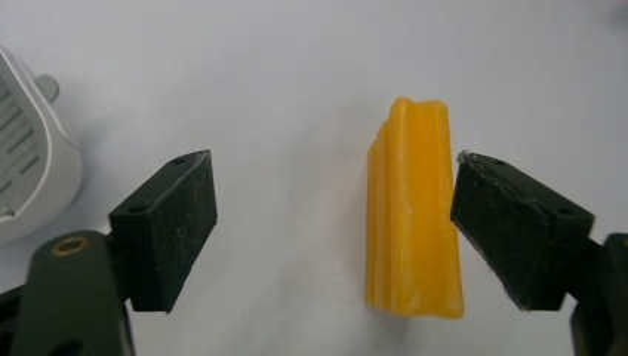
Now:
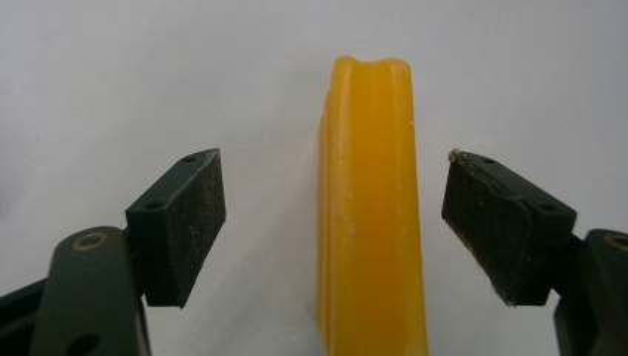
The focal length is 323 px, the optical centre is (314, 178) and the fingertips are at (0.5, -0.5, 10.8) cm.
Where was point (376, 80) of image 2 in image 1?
[424, 114]
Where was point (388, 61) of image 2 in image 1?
[432, 102]
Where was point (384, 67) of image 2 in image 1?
[429, 105]
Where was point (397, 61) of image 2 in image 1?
[438, 102]
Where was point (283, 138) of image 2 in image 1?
[339, 158]
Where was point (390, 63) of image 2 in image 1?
[433, 103]
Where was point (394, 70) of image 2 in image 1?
[436, 107]
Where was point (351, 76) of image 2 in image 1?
[406, 110]
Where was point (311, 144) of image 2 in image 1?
[362, 163]
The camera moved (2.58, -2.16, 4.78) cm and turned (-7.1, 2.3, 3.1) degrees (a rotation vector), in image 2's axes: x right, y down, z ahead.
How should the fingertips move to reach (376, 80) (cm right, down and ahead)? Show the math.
Same point in image 1: (424, 114)
Lens distortion: small
Corrected for the turn = (424, 114) rotated by (7.1, -2.3, -3.1) degrees = (408, 67)
Disparity in x = 408 - 376 = 32 px
Pixels from centre = 408 - 314 = 94 px
Depth = (focal length * move right - pixels from centre * move ahead) / disparity = (323 * 2.58 - 94 * 4.78) / 32 = (833.34 - 449.32) / 32 = 384.02 / 32 = 12.0 cm
Right of the camera = (x - centre x) * depth / focal length = (376 - 314) * 12.0 / 323 = 2.3 cm
Down from the camera = (y - centre y) * depth / focal length = (80 - 178) * 12.0 / 323 = -3.6 cm
Offset = (right, down, depth) - fingertips = (2.3, -3.6, 12.0) - (0.5, -0.5, 10.8) = (1.8, -3.1, 1.2) cm
Between the fingers? no
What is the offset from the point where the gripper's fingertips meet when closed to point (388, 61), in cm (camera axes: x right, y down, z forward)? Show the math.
Same point in image 1: (432, 102)
Lens distortion: small
Corrected for the turn = (432, 102) rotated by (7.1, -2.3, -3.1) degrees = (416, 53)
Disparity in x = 416 - 388 = 28 px
Pixels from centre = 416 - 314 = 102 px
Depth = (focal length * move right - pixels from centre * move ahead) / disparity = (323 * 2.58 - 102 * 4.78) / 28 = (833.34 - 487.56) / 28 = 345.78 / 28 = 12.3 cm
Right of the camera = (x - centre x) * depth / focal length = (388 - 314) * 12.3 / 323 = 2.8 cm
Down from the camera = (y - centre y) * depth / focal length = (61 - 178) * 12.3 / 323 = -4.5 cm
Offset = (right, down, depth) - fingertips = (2.8, -4.5, 12.3) - (0.5, -0.5, 10.8) = (2.3, -4.0, 1.5) cm
Between the fingers? no
